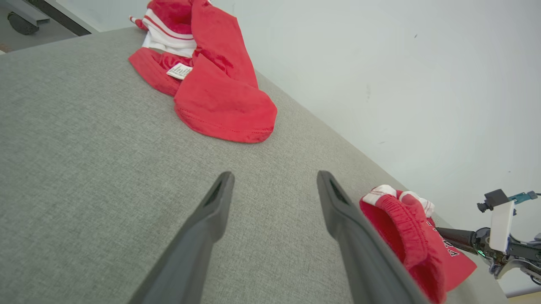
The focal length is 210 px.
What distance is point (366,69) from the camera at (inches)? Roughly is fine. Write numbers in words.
Twenty-one inches.

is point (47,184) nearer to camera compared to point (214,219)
No.

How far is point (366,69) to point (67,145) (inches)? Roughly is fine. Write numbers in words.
Twenty-four inches.

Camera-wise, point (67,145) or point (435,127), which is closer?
Point (67,145).

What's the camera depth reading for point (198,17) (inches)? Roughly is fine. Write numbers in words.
Ten inches.

